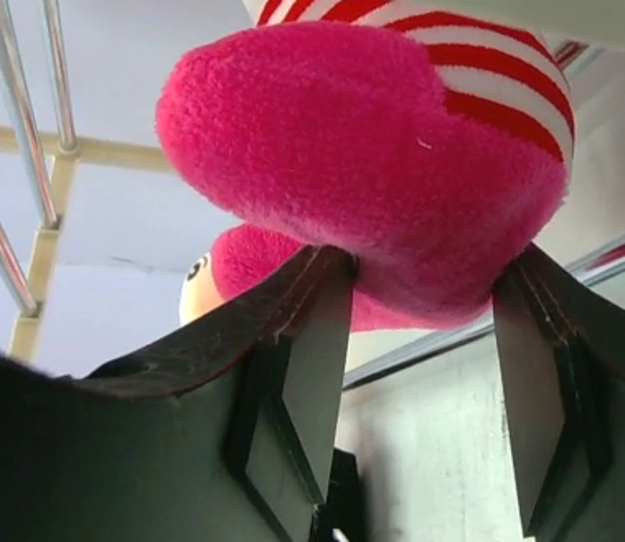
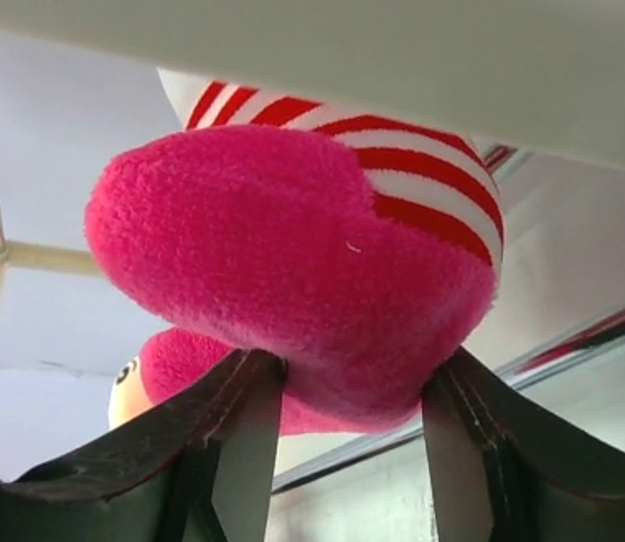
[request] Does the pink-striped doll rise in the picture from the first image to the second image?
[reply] no
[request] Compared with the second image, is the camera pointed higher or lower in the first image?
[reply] lower
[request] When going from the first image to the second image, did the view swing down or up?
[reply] up
